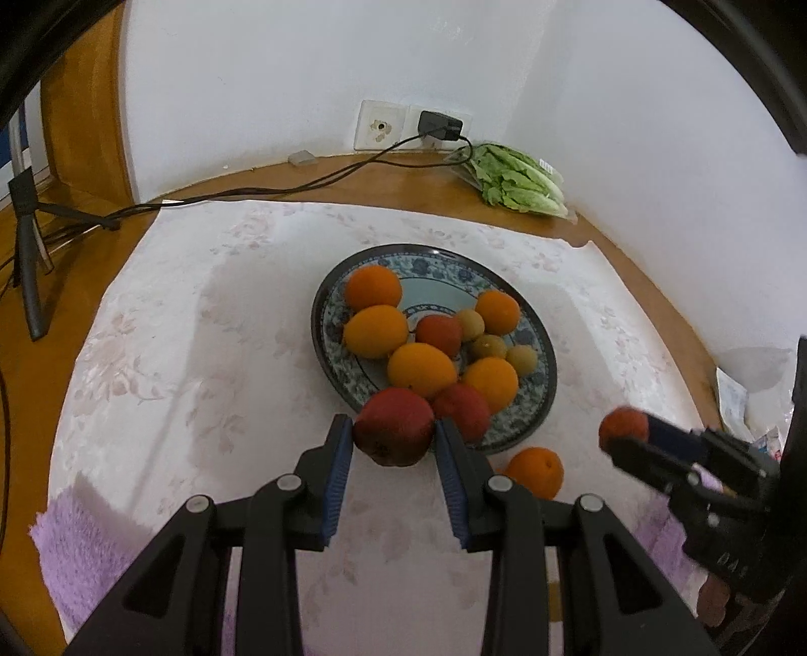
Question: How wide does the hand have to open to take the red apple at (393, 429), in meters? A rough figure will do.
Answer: 0.03m

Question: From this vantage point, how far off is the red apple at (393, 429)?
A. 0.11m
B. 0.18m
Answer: A.

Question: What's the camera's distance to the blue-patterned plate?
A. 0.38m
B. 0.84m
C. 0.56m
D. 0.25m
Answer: D.

